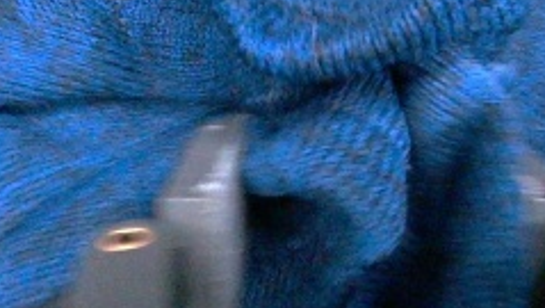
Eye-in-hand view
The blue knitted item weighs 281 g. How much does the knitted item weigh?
281 g
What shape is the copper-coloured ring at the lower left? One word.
Oval
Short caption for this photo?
Gripper against blue knitted fabric
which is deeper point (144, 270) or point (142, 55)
point (142, 55)
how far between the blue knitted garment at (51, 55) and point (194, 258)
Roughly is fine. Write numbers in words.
five centimetres
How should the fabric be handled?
Gently, without snagging the knit
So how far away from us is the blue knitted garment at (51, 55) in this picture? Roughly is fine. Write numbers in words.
nine centimetres
